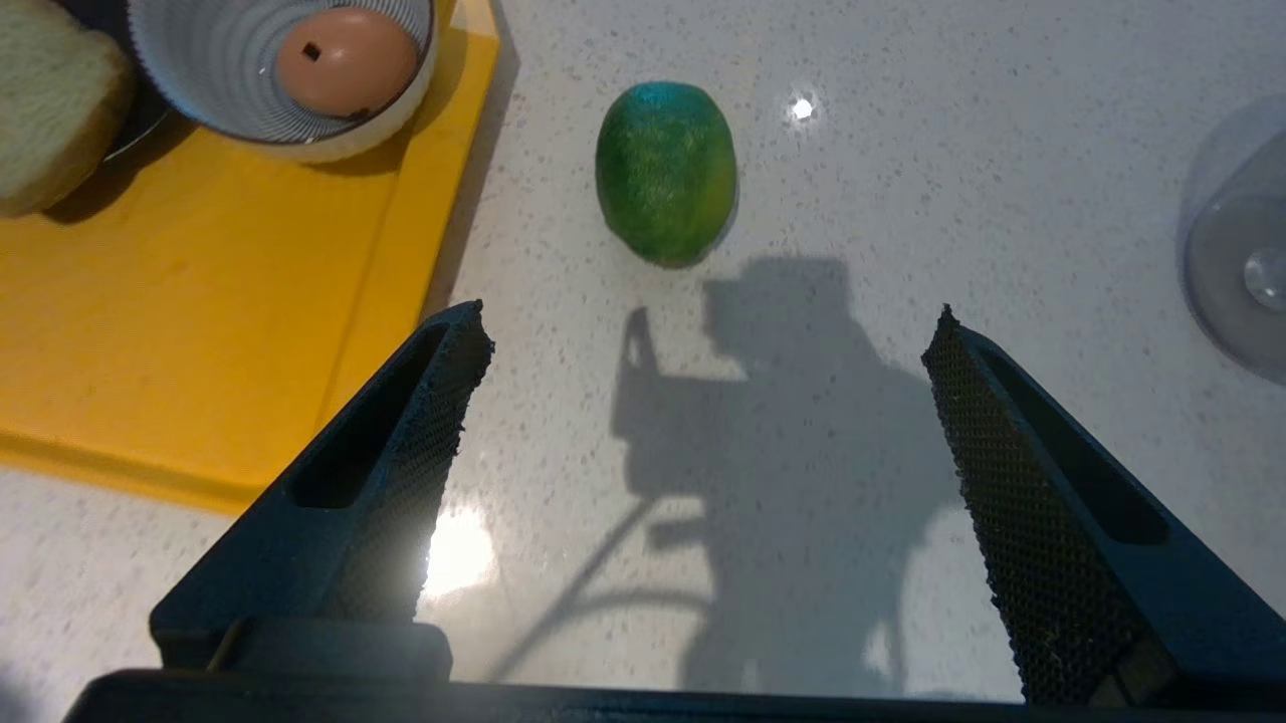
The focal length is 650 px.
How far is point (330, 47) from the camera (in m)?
0.271
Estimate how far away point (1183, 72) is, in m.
0.372
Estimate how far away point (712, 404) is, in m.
0.323
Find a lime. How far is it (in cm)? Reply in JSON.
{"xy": [664, 171], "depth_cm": 27.3}
